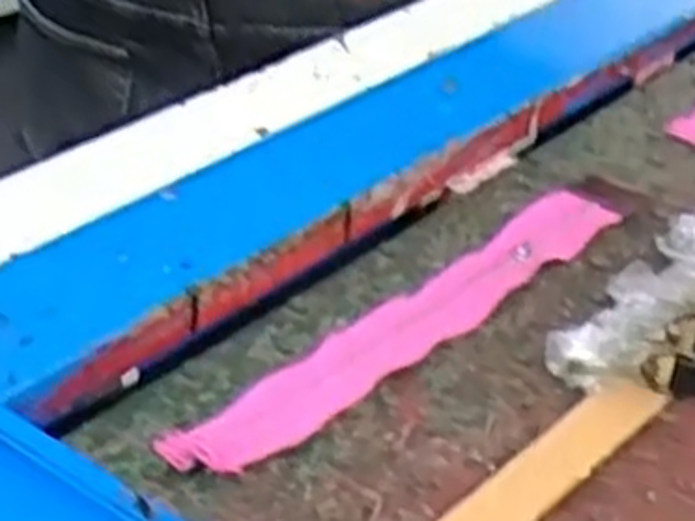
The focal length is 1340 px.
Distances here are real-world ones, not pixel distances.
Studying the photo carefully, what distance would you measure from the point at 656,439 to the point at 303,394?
0.14 metres

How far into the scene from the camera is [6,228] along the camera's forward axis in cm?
60.5

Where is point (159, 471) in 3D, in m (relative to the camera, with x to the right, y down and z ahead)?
(-0.066, 0.074, 0.470)

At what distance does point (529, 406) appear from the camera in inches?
20.25

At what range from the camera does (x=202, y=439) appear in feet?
1.58

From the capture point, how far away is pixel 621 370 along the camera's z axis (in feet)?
1.70

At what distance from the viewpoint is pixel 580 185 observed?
2.175 ft

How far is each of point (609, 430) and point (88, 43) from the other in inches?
26.31

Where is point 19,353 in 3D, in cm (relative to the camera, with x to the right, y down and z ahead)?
(-11.9, 3.4, 49.5)

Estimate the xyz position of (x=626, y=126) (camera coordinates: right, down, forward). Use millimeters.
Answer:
(155, -75, 738)

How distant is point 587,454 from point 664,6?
17.75 inches

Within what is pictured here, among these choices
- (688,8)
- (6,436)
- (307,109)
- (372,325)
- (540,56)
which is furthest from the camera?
(688,8)

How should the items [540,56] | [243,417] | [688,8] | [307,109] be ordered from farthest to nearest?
[688,8] > [540,56] > [307,109] > [243,417]

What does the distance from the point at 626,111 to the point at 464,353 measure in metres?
0.27

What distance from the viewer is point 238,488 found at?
0.46m

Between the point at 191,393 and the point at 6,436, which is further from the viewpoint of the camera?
the point at 191,393

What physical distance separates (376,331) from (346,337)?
0.01m

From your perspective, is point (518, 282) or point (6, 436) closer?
point (6, 436)

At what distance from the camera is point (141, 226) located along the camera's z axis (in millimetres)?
583

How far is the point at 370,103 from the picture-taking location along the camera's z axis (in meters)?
0.70

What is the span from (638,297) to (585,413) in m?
0.07

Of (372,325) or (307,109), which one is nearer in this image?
(372,325)

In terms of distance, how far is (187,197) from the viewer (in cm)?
61.1
